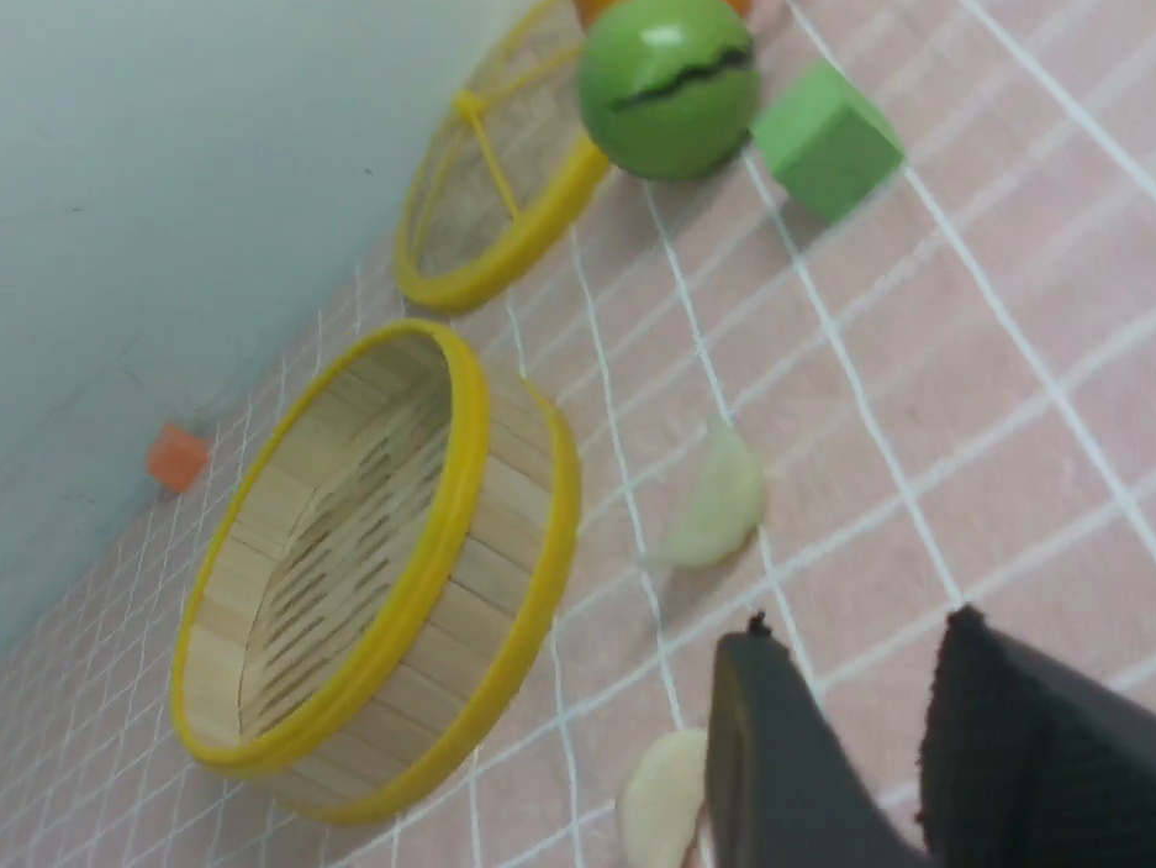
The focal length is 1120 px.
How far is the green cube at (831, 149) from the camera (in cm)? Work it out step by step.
Actual size ≈ 4.7 cm
Edges: (781, 99), (873, 190)
Apparent size = √((873 − 781)² + (190 − 99)²) = 129 px
Depth = focal length × actual size / apparent size = 1120 × 4.7 / 129 = 40.8 cm
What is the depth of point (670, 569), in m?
0.402
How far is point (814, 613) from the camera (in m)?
0.344
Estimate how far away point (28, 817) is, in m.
0.837
